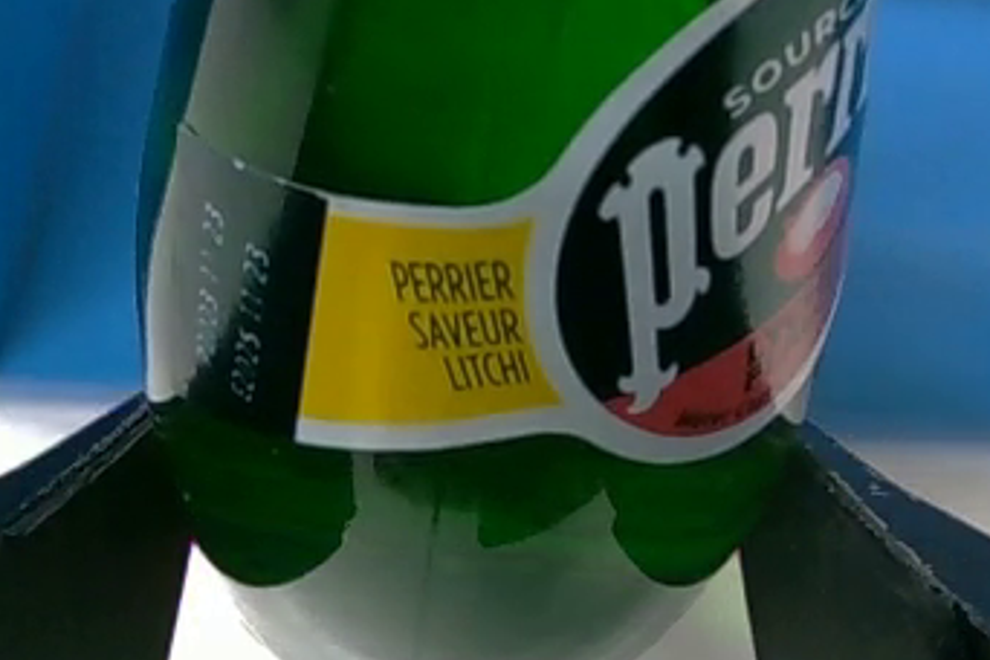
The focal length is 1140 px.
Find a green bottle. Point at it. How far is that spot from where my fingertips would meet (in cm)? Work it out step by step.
Where the fingertips would meet: at (474, 417), depth ≈ 14.9 cm
Green bottle: at (508, 123), depth ≈ 8.0 cm
Ahead = object depth - fingertip depth = 8.0 - 14.9 = -6.9 cm
Right of the fingertips ≈ 0.5 cm
Down from the fingertips ≈ -2.9 cm
Straight-line distance = sqrt(ahead^2 + right^2 + down^2) = sqrt((-6.9)^2 + 0.5^2 + (-2.9)^2) = 7.5 cm
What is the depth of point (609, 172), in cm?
8.2
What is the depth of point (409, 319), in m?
0.090
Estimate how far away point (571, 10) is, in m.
0.075
